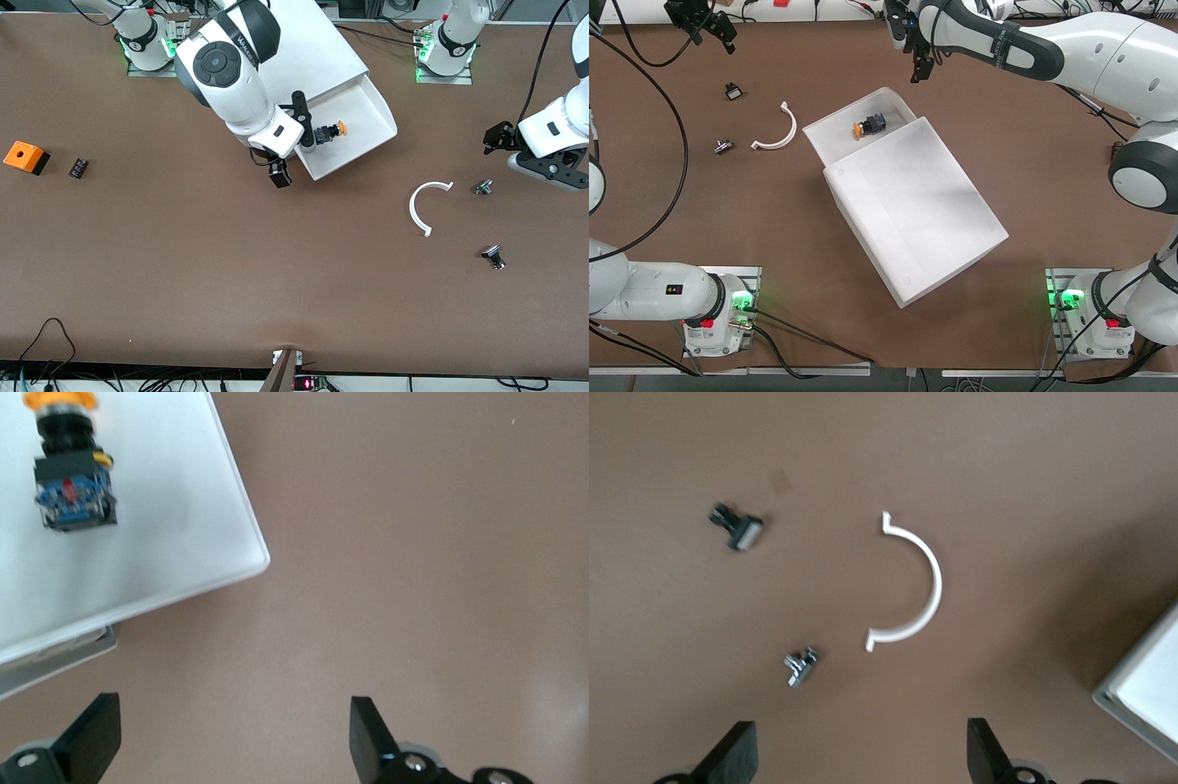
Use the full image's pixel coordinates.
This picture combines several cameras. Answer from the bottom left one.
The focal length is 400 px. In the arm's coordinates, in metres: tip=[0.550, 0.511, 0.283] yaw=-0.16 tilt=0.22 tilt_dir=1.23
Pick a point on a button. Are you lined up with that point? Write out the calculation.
Button: at (68, 458)
Going straight down, the gripper lands at: (243, 639)
Offset right in the image ~ -0.095 m
Offset up in the image ~ 0.123 m
Image right, in the arm's axes = (cos(yaw), sin(yaw)) = (cos(-0.16), sin(-0.16)) = (0.987, -0.159)
Image up, in the arm's axes = (-sin(yaw), cos(yaw)) = (0.159, 0.987)
Move = offset right * image right + offset up * image up = -0.095 * (0.987, -0.159) + 0.123 * (0.159, 0.987) = (-0.074, 0.137) m
Target = tip + move = (0.550, 0.511) + (-0.074, 0.137) = (0.476, 0.648) m
Length of the move = sqrt((-0.074)**2 + 0.137**2) = 0.156 m
Lined up (within 0.02 m)? 0.156 >= 0.02, so no
